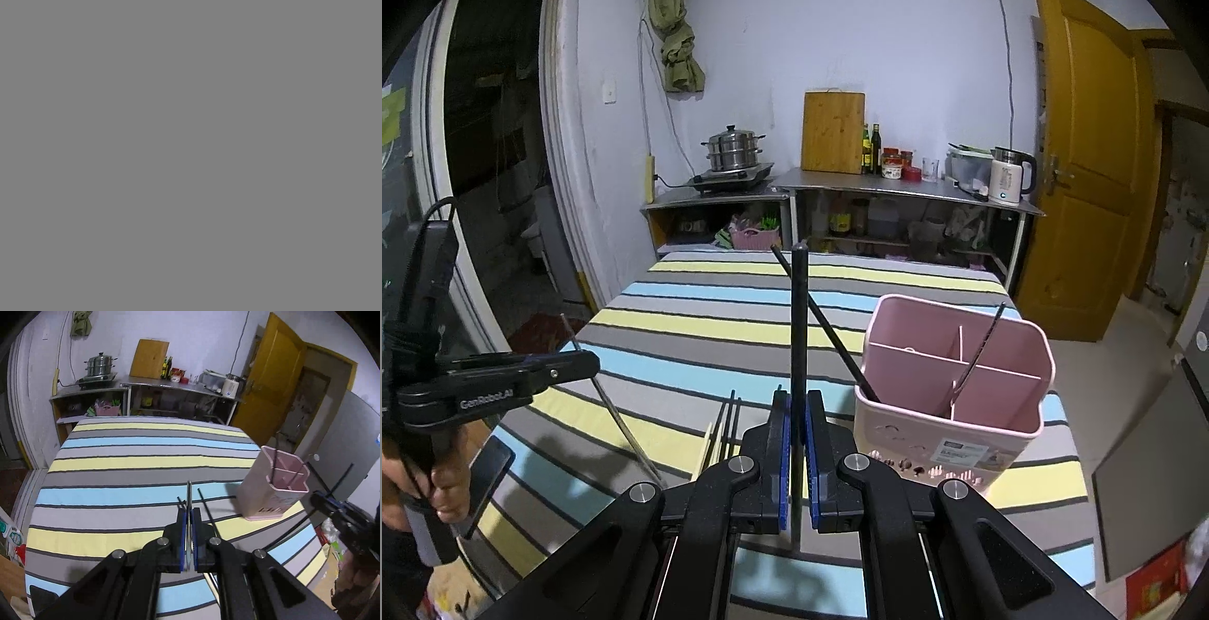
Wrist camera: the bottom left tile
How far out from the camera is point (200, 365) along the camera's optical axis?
1269 mm

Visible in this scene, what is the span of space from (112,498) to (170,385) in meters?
1.126

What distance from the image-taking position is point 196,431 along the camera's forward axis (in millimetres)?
545

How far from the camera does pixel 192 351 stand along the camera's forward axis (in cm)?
113.4

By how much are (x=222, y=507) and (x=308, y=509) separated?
3.675ft

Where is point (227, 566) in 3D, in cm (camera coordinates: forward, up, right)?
(5.7, -4.3, 1.9)

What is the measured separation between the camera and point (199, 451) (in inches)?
17.68

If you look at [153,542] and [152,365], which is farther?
[152,365]

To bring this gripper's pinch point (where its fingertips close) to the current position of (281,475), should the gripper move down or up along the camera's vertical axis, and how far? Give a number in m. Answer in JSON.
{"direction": "up", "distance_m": 0.031}

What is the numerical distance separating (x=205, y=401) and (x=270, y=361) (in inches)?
35.81

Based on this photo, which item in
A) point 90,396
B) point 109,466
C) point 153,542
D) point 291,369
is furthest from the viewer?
point 291,369

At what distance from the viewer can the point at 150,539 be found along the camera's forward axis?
0.229 m

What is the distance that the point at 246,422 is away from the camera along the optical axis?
61.86 inches

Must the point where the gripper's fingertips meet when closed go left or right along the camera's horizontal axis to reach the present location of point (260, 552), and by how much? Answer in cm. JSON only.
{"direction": "right", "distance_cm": 3.9}

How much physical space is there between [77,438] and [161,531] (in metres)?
0.394

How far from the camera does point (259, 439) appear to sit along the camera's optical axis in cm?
185.4

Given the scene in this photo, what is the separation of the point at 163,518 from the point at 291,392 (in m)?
2.158

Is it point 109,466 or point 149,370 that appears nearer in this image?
point 109,466

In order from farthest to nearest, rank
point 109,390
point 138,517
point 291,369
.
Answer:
point 291,369 > point 109,390 > point 138,517

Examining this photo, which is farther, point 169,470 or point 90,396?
point 90,396

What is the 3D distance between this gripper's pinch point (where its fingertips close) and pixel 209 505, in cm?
18.6

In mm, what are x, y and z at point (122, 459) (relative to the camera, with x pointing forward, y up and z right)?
(349, 37, -167)

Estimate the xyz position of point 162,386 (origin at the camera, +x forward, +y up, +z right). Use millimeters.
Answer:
(1000, 696, -202)

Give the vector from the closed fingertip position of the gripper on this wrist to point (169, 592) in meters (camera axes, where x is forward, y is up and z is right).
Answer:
(0.040, -0.147, -0.028)

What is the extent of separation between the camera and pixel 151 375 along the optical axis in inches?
46.46

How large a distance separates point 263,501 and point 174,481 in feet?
0.657

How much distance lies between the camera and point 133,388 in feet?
3.732
